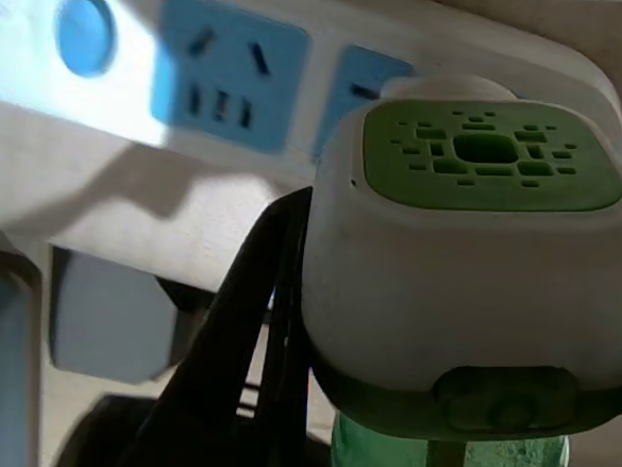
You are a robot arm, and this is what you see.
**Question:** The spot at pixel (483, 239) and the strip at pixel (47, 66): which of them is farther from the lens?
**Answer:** strip at pixel (47, 66)

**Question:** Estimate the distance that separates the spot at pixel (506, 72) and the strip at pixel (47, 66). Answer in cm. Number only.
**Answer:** 12.2

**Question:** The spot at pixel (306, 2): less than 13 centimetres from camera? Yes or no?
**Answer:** No

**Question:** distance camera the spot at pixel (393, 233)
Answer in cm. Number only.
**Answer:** 8.9

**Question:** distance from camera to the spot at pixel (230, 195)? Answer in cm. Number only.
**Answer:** 23.8

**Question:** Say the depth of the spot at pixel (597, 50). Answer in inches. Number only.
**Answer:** 7.6

